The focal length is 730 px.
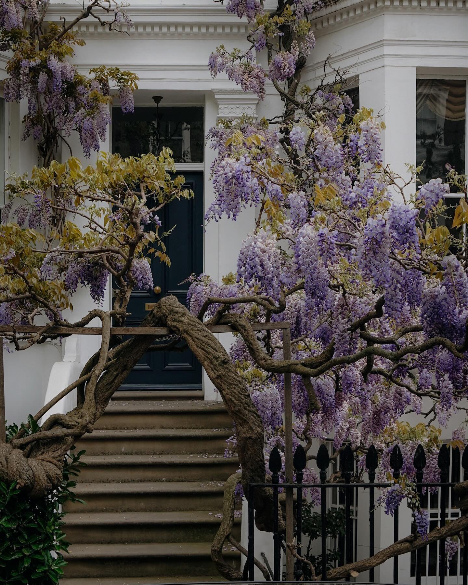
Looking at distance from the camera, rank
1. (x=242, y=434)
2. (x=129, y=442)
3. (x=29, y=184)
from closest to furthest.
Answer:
(x=242, y=434)
(x=29, y=184)
(x=129, y=442)

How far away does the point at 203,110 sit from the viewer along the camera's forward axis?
8.52 metres

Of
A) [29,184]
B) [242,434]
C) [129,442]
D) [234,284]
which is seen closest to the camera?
[242,434]

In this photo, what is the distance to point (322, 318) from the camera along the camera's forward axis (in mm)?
4570

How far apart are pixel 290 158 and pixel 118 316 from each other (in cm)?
374

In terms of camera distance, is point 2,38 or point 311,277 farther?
point 2,38

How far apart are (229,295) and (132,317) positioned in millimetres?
2940

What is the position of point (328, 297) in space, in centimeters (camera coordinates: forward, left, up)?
(397, -51, -2)

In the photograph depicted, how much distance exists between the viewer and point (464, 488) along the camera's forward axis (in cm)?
360

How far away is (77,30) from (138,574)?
5541mm

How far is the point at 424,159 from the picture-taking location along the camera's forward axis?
753 centimetres

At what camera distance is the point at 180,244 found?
8469 mm

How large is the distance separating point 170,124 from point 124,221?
11.8 feet

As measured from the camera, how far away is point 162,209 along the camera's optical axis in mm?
8391

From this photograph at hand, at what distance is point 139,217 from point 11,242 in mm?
892

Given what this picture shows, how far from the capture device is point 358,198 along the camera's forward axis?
12.4 feet

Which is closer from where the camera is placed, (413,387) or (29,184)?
(29,184)

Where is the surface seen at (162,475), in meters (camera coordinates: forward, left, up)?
(6.74, 0.66, -1.68)

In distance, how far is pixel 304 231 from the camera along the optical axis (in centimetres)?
359

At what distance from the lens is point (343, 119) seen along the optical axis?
4.52 m

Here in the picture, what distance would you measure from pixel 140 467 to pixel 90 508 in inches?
24.1

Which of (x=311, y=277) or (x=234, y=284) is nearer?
(x=311, y=277)

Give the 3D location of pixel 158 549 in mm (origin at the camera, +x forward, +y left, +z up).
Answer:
(5891, 605, -2069)
